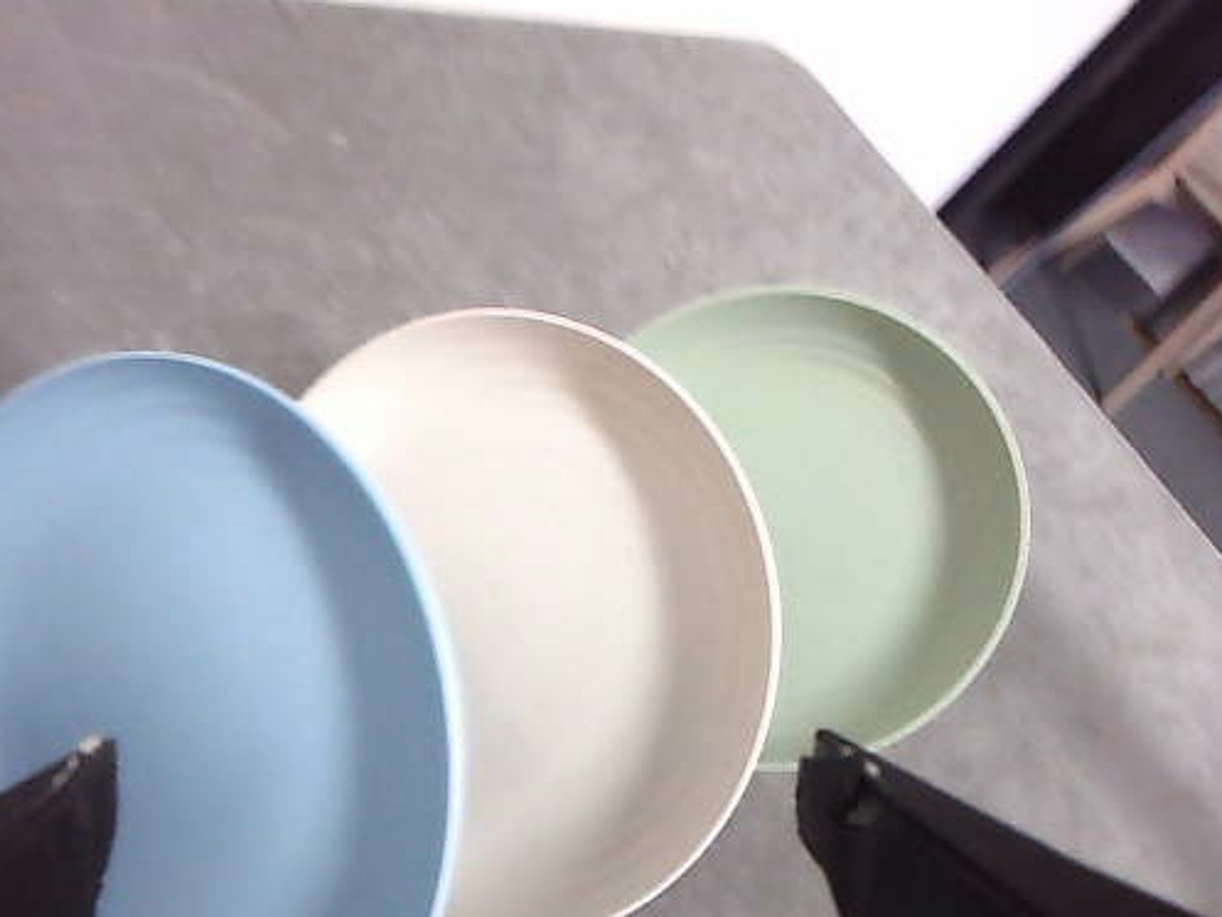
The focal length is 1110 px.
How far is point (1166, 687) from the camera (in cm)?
71.9
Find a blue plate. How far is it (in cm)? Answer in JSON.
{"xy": [141, 559], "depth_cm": 31.8}
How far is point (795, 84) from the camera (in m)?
1.023
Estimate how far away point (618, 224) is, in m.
0.740
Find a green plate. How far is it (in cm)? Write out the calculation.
Pixel: (879, 453)
Edge pixels: (792, 288), (923, 721)
Span in the image = sqrt((923 - 792)^2 + (721 - 288)^2) = 452 px
True span: about 18.2 cm
Distance from the camera = focal length * true span / span in the image = 1110 * 18.2 / 452 = 44.7 cm
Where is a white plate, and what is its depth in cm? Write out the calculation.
Pixel: (579, 510)
Edge pixels: (495, 311), (649, 898)
Span in the image = sqrt((649 - 495)^2 + (898 - 311)^2) = 607 px
True span: about 18.6 cm
Distance from the camera = focal length * true span / span in the image = 1110 * 18.6 / 607 = 34.0 cm
